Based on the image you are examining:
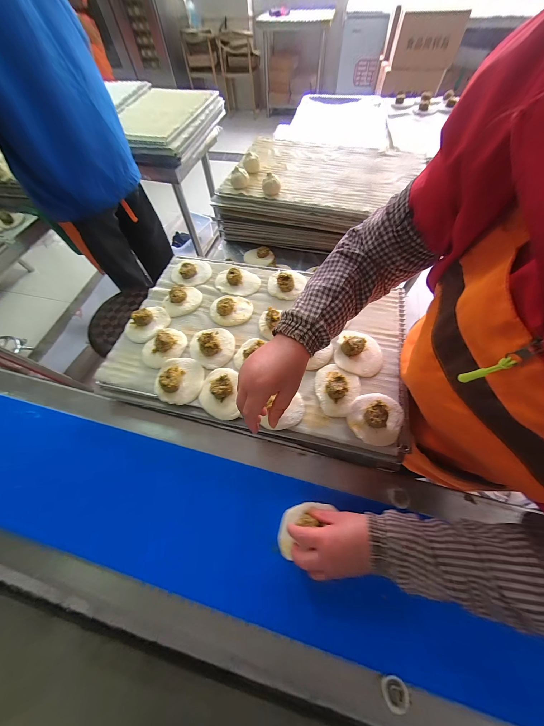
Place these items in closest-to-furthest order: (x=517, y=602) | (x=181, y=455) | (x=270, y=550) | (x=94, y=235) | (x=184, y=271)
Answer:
(x=517, y=602) → (x=270, y=550) → (x=181, y=455) → (x=184, y=271) → (x=94, y=235)

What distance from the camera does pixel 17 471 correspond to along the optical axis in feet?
1.39

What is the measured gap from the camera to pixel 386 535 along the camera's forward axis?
29.7cm

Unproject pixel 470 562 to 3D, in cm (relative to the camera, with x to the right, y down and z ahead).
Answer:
(21.9, 21.9, 25.3)

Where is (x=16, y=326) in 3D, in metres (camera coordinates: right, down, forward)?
(-2.085, -0.294, 1.878)

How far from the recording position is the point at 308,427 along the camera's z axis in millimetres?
409

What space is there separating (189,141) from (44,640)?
6.083ft

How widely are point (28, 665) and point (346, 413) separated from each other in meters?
1.00

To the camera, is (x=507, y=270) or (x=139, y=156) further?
(x=139, y=156)

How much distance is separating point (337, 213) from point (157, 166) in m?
0.92

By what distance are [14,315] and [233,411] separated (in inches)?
97.04

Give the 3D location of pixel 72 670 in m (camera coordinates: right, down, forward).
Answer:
(-0.509, 0.783, 0.586)

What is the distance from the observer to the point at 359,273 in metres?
0.32

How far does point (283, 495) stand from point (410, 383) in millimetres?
280

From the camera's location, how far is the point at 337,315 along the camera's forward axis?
304 mm

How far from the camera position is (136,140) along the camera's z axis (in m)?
0.97

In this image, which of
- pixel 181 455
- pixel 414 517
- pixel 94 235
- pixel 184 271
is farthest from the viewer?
pixel 94 235

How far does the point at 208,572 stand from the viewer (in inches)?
14.19

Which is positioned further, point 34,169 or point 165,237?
point 165,237

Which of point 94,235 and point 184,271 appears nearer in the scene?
point 184,271

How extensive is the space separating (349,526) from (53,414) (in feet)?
1.96

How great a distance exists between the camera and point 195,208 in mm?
1590

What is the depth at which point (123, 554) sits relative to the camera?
14.43 inches
